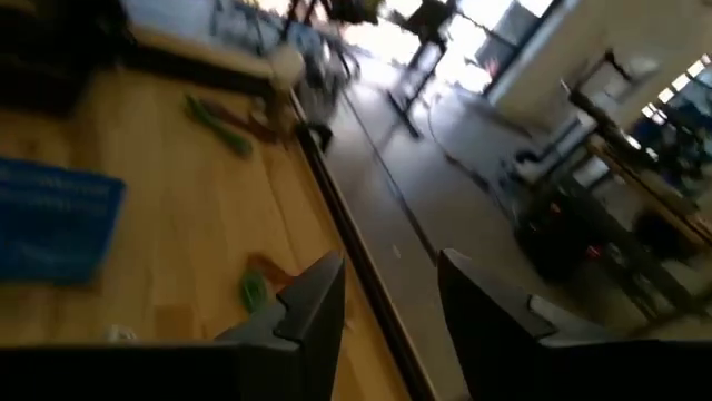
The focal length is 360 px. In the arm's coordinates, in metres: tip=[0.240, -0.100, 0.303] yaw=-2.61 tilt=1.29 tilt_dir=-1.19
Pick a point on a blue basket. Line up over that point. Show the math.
Blue basket: pixel (60, 202)
Spot straight below the gripper: below the image
Error right in the image ≈ -0.229 m
Error up in the image ≈ 0.226 m
Image right, in the arm's axes = (cos(yaw), sin(yaw)) = (cos(-2.61), sin(-2.61)) = (-0.862, -0.507)
Image up, in the arm's axes = (-sin(yaw), cos(yaw)) = (0.507, -0.862)
Move = error right × image right + error up × image up = -0.229 × (-0.862, -0.507) + 0.226 × (0.507, -0.862) = (0.312, -0.079) m
Target = tip + move = (0.240, -0.100) + (0.312, -0.079) = (0.552, -0.179) m
Length of the move = √(0.312² + (-0.079)²) = 0.322 m
Already lined up (within 0.02 m)? 0.322 ≥ 0.02, so no
